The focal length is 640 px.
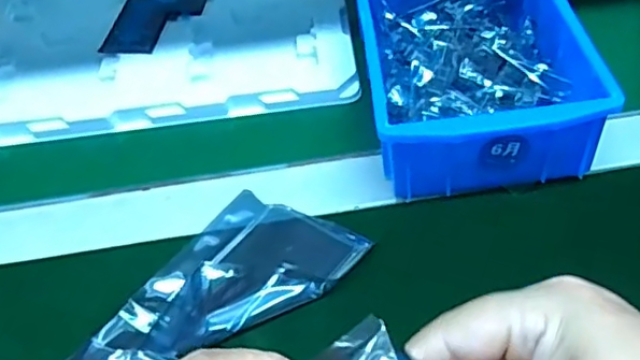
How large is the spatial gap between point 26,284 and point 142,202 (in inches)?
2.93

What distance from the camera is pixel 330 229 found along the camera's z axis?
1.222 feet

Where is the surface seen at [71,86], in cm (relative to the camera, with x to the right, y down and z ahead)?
(-17.1, -6.6, 48.4)

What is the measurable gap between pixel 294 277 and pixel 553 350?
18.6cm

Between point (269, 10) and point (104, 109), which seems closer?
point (104, 109)

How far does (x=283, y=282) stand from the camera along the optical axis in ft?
1.138

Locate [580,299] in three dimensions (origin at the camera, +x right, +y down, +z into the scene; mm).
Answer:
(79, 36, 185)

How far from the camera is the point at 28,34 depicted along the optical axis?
1.750 ft

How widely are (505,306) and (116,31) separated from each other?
0.396m

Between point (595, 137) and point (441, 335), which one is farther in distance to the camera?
point (595, 137)

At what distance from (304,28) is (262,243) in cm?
20.1

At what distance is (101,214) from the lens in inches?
16.02

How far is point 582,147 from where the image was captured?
34.7cm

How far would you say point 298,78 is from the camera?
461mm

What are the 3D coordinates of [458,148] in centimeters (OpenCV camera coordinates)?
(7.7, -1.7, 34.7)

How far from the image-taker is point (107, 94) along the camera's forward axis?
0.467 m

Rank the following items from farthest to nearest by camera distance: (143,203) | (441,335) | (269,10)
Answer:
(269,10) → (143,203) → (441,335)

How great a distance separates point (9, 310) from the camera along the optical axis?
370mm

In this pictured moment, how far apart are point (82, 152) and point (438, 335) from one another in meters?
0.343

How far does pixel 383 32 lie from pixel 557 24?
0.117m

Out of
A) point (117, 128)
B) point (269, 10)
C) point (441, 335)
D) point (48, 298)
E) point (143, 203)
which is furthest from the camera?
point (269, 10)

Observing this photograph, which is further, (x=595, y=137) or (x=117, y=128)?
(x=117, y=128)

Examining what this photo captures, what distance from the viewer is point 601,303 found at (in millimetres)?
183
